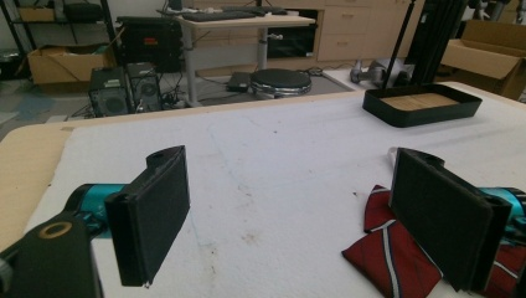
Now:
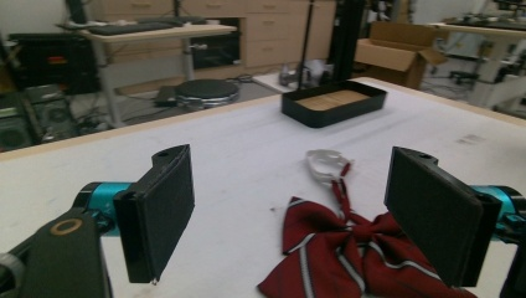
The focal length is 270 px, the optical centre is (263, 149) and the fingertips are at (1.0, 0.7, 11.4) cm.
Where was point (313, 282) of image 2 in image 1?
[394, 259]
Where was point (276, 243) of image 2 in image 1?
[358, 222]
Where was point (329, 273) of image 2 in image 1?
[410, 254]
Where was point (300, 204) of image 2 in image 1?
[383, 192]
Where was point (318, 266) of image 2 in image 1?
[399, 246]
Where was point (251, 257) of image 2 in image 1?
[335, 228]
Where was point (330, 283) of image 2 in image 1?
[411, 262]
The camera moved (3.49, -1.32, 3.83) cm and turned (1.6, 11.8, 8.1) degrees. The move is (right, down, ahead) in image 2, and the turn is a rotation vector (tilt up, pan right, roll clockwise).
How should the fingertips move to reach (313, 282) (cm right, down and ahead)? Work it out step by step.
Same point in image 1: (394, 259)
Lens distortion: small
Without the rotation = (394, 259) rotated by (-1.6, -11.8, -8.1) degrees = (345, 244)
Disparity in y = 244 − 282 = -38 px
Pixels from centre = 244 − 149 = 95 px
Depth = (focal length × move down − pixels from centre × move ahead) / disparity = (270 × (-1.32) − 95 × 3.83) / (-38) = (-356.4 − 363.85) / (-38) = -720.25 / (-38) = 19.0 cm
Right of the camera = (x − centre x) × depth / focal length = (313 − 263) × 19.0 / 270 = 3.5 cm
Down from the camera = (y − centre y) × depth / focal length = (282 − 149) × 19.0 / 270 = 9.4 cm
From the fingertips = (right, down, depth) − fingertips = (3.5, 9.4, 19.0) − (1.0, 0.7, 11.4) = (2.5, 8.7, 7.6) cm
Would closing now pinch that exact spot? no
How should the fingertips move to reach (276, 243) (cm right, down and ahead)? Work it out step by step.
Same point in image 1: (358, 222)
Lens distortion: small
Without the rotation = (358, 222) rotated by (-1.6, -11.8, -8.1) degrees = (309, 216)
Disparity in x = 309 − 276 = 33 px
Pixels from centre = 309 − 263 = 46 px
Depth = (focal length × move right − pixels from centre × move ahead) / disparity = (270 × 3.49 − 46 × 3.83) / 33 = (942.3 − 176.18) / 33 = 766.12 / 33 = 23.2 cm
Right of the camera = (x − centre x) × depth / focal length = (276 − 263) × 23.2 / 270 = 1.1 cm
Down from the camera = (y − centre y) × depth / focal length = (243 − 149) × 23.2 / 270 = 8.1 cm
From the fingertips = (right, down, depth) − fingertips = (1.1, 8.1, 23.2) − (1.0, 0.7, 11.4) = (0.1, 7.4, 11.8) cm
Would closing now pinch that exact spot? no
